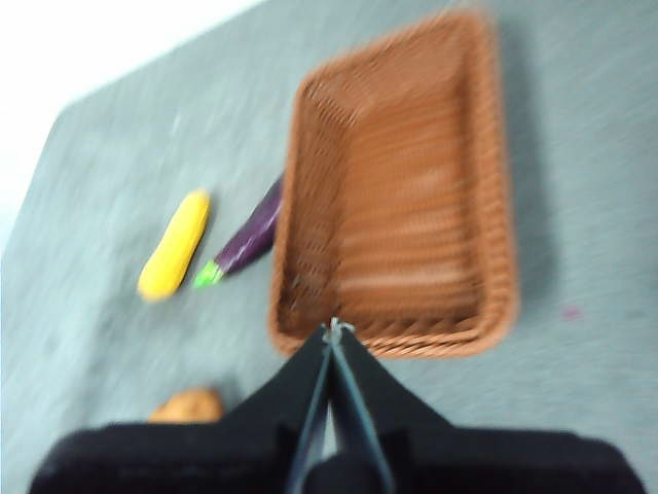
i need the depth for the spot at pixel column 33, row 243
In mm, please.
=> About 826mm.
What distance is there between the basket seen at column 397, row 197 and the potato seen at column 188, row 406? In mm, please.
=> About 272mm.
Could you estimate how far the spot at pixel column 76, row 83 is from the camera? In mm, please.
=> About 914mm.
